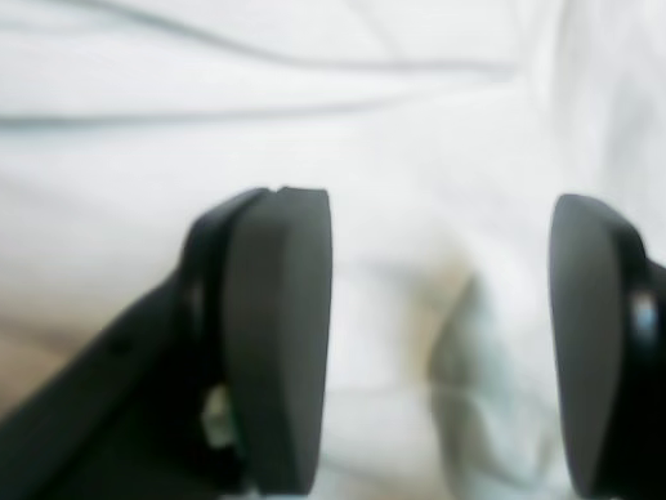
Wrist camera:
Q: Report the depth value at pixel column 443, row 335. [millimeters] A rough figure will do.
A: 153 millimetres
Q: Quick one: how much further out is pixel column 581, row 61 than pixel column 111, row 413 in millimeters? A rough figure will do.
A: 93 millimetres
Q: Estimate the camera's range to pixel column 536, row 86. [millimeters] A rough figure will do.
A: 165 millimetres
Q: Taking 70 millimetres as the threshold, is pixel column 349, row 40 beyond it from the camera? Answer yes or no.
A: Yes
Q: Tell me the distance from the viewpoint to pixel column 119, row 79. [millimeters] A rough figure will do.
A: 156 millimetres
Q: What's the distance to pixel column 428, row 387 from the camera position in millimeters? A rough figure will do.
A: 151 millimetres
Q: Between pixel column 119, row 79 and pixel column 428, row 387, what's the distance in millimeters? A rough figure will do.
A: 91 millimetres
